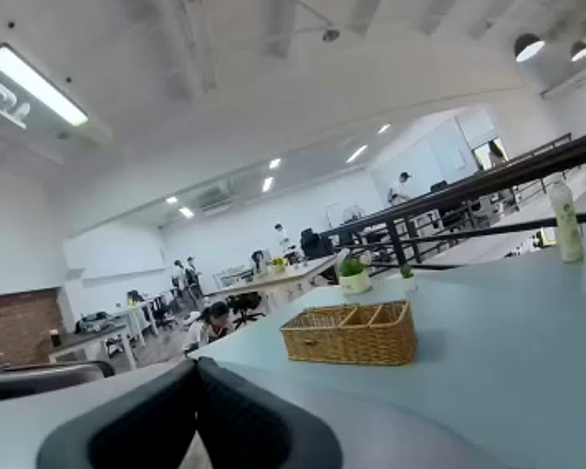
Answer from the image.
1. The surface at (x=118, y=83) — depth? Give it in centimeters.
~211.3 centimeters.
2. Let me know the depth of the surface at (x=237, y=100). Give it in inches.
~124.4 inches.
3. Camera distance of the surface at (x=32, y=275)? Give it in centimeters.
~190.0 centimeters.
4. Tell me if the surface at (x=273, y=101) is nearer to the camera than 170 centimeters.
No.
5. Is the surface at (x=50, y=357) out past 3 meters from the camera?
No.
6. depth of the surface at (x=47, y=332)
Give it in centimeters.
~196.9 centimeters.
